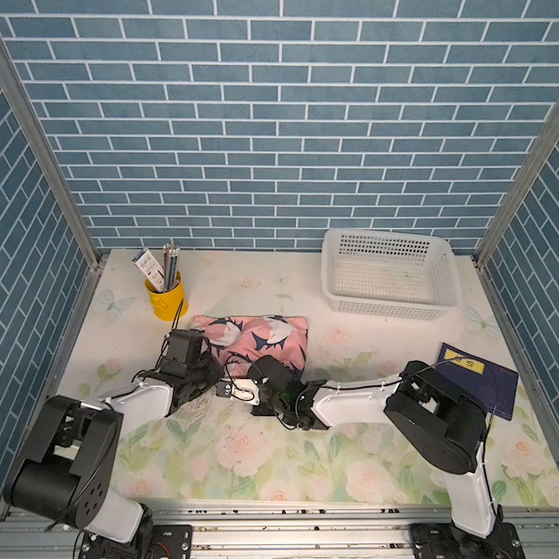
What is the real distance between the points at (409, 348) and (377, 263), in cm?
28.5
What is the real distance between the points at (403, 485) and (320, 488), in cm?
16.7
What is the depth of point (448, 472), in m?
0.525
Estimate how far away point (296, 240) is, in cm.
122.4
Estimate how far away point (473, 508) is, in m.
0.598
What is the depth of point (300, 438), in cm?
88.4
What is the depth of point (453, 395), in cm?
54.3
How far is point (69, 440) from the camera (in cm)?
50.2
